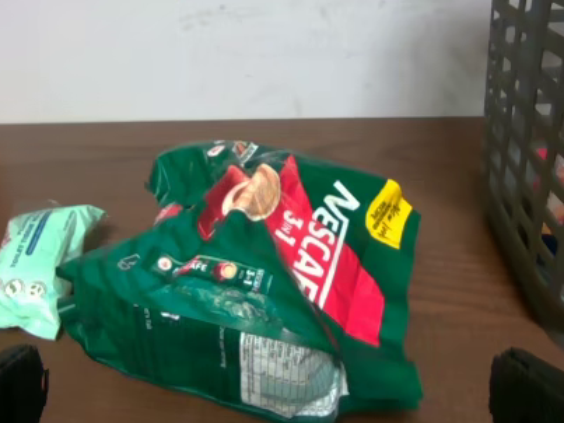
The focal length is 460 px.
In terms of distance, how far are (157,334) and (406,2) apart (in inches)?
18.49

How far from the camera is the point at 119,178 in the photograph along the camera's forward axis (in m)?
0.51

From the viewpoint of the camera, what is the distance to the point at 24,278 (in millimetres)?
324

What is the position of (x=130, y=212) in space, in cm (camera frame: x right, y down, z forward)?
(-15.2, 0.1, 45.3)

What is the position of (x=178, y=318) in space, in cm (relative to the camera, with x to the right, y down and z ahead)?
(-5.4, 5.6, 23.6)

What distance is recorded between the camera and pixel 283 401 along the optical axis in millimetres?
246

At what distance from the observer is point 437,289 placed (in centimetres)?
34.2

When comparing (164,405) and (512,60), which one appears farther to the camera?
(512,60)

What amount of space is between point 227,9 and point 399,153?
27.1cm

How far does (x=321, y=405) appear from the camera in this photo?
24.3cm

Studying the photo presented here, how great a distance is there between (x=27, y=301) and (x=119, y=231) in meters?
0.12

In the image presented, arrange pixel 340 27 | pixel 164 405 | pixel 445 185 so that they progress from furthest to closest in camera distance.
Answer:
pixel 340 27 → pixel 445 185 → pixel 164 405

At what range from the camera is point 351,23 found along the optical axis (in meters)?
0.55

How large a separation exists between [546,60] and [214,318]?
0.24 metres

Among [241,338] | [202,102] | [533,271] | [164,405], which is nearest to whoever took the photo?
[241,338]

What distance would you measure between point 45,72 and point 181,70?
0.19 metres

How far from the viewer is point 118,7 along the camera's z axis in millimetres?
558

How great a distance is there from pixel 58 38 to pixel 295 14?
31.5 centimetres

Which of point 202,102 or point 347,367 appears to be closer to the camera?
point 347,367

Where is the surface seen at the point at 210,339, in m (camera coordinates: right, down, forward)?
(-0.038, 0.067, 0.236)

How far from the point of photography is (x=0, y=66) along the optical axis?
616 mm

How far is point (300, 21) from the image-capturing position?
0.55 m

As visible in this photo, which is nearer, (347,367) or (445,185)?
(347,367)
